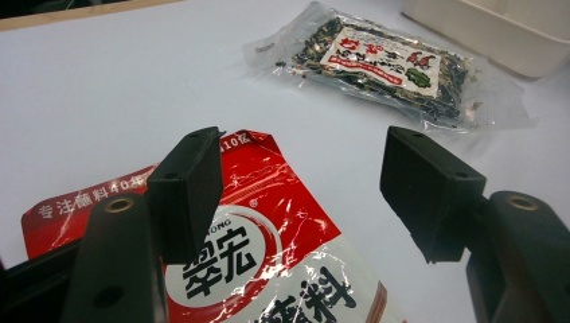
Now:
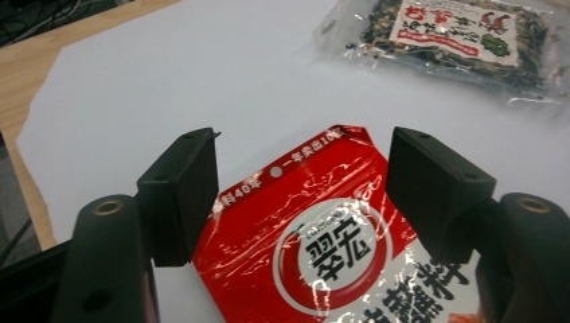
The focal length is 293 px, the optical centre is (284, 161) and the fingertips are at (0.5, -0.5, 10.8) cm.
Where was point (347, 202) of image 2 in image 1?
[241, 211]
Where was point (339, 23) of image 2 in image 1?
[276, 46]
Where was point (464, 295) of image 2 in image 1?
[347, 318]
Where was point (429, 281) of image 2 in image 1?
[312, 302]
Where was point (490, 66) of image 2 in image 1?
[410, 94]
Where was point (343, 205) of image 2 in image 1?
[236, 213]
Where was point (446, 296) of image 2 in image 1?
[328, 320]
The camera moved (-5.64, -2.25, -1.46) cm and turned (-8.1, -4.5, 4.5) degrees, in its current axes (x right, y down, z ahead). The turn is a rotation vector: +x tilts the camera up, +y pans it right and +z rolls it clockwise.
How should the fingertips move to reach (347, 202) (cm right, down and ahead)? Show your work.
In image 1: (241, 211)
Lens distortion: small
Corrected for the turn = (241, 211) rotated by (8.1, 4.5, -4.5) degrees = (267, 171)
Disparity in x = 267 - 347 = -80 px
Pixels from centre = 267 - 284 = -17 px
Depth = (focal length * move right - pixels from centre * move ahead) / disparity = (293 * (-5.64) - (-17) * (-1.46)) / (-80) = (-1652.52 - 24.82) / (-80) = -1677.34 / (-80) = 21.0 cm
Right of the camera = (x - centre x) * depth / focal length = (347 - 284) * 21.0 / 293 = 4.5 cm
Down from the camera = (y - centre y) * depth / focal length = (202 - 161) * 21.0 / 293 = 2.9 cm
From the fingertips = (right, down, depth) - fingertips = (4.5, 2.9, 21.0) - (0.5, -0.5, 10.8) = (4.0, 3.4, 10.2) cm
Would closing now pinch that exact spot? no
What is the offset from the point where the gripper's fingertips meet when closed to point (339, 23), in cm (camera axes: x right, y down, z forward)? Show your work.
In image 1: (276, 46)
Lens distortion: small
Corrected for the turn = (276, 46) rotated by (8.1, 4.5, -4.5) degrees = (288, -5)
Disparity in x = 288 - 339 = -51 px
Pixels from centre = 288 - 284 = 4 px
Depth = (focal length * move right - pixels from centre * move ahead) / disparity = (293 * (-5.64) - 4 * (-1.46)) / (-51) = (-1652.52 - (-5.84)) / (-51) = -1646.68 / (-51) = 32.3 cm
Right of the camera = (x - centre x) * depth / focal length = (339 - 284) * 32.3 / 293 = 6.1 cm
Down from the camera = (y - centre y) * depth / focal length = (23 - 161) * 32.3 / 293 = -15.2 cm
From the fingertips = (right, down, depth) - fingertips = (6.1, -15.2, 32.3) - (0.5, -0.5, 10.8) = (5.6, -14.7, 21.5) cm
Would closing now pinch that exact spot? no
